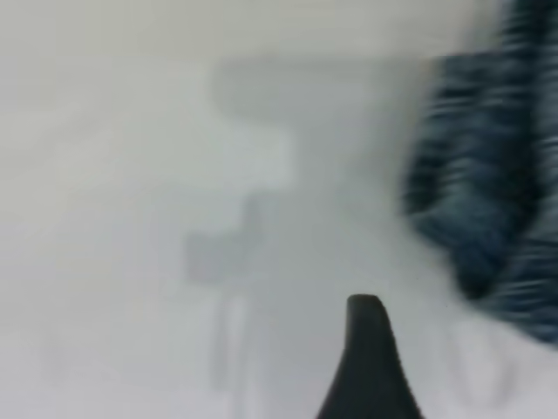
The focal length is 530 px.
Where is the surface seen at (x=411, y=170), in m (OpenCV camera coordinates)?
(0.056, -0.020, 0.238)

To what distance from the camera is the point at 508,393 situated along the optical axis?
249 mm

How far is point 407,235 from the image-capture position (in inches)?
9.48

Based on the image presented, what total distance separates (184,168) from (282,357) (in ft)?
0.323

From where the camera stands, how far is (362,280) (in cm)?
24.4

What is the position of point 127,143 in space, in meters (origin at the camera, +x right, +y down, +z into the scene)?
(-0.071, -0.033, 0.241)

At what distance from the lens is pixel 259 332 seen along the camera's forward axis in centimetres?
24.8

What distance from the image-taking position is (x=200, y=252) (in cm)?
24.5

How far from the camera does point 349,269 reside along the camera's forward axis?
0.799ft

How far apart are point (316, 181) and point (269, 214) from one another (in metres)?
0.026

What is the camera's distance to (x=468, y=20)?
0.758 ft

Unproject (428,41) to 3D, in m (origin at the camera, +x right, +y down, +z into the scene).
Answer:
(0.062, -0.076, 0.233)

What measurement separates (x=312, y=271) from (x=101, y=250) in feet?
0.320

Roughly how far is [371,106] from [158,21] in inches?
3.97

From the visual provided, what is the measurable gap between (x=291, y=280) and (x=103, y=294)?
0.288 feet

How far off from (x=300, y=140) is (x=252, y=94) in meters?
0.029

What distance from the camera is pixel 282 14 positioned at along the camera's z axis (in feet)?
0.767

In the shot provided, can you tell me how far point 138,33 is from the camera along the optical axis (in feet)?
0.777
